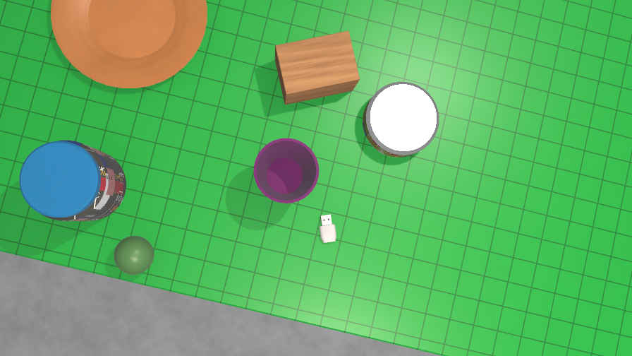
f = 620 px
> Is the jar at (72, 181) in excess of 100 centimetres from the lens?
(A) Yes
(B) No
B
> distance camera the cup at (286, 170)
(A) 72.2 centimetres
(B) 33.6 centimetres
A
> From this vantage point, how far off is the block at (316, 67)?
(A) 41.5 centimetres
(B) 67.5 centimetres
B
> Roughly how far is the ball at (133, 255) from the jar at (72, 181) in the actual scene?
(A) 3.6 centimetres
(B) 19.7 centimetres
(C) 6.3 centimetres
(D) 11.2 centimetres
D
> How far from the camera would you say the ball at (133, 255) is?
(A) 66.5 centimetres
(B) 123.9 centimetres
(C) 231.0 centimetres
A
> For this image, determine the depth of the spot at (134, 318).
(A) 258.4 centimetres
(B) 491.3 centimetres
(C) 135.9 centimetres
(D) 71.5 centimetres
C
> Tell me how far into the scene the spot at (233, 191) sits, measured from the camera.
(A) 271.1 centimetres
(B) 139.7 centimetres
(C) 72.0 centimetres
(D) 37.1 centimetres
C
